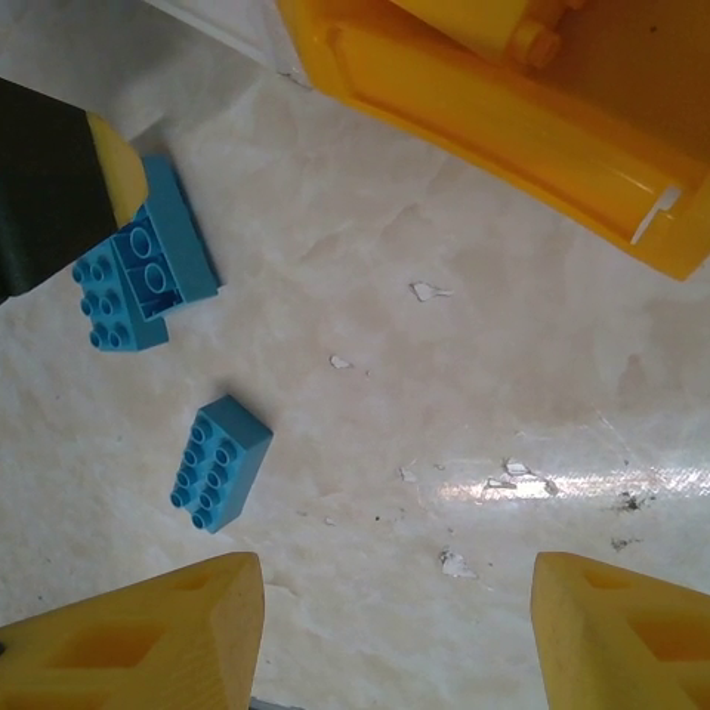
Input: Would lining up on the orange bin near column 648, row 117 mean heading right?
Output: Yes
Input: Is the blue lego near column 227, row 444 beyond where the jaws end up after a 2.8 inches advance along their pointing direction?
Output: Yes
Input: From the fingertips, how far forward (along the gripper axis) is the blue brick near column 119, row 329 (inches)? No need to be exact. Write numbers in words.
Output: Seven inches
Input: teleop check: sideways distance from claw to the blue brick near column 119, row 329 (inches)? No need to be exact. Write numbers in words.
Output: Left by five inches
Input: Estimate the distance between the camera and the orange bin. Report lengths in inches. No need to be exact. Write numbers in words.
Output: Six inches
